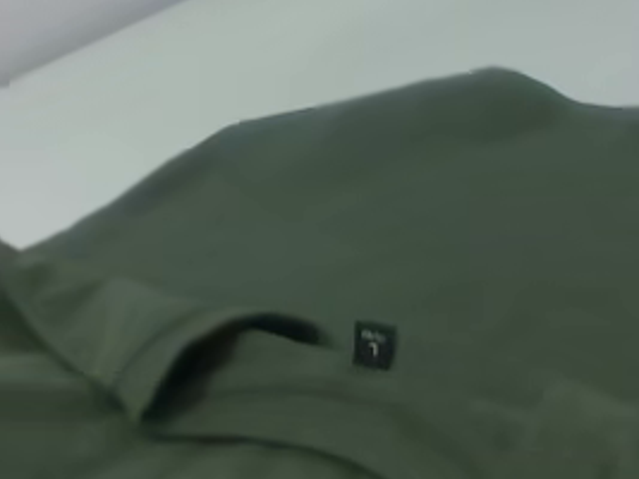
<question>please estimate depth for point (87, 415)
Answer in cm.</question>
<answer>Around 49.4 cm.</answer>
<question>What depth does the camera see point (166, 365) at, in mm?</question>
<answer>Around 488 mm.</answer>
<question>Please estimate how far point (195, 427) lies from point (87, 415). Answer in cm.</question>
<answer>Around 4.5 cm.</answer>
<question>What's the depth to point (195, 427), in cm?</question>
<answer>Around 47.2 cm.</answer>
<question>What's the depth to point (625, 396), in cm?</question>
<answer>Around 43.8 cm.</answer>
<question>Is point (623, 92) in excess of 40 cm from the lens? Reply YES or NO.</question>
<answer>YES.</answer>
